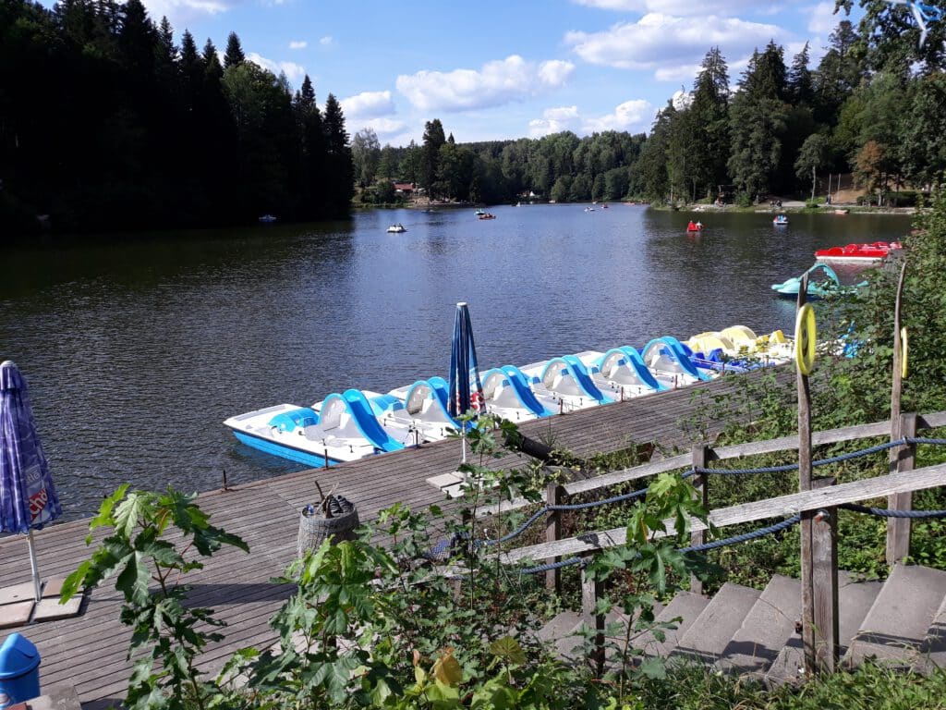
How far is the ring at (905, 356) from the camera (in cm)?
406.0
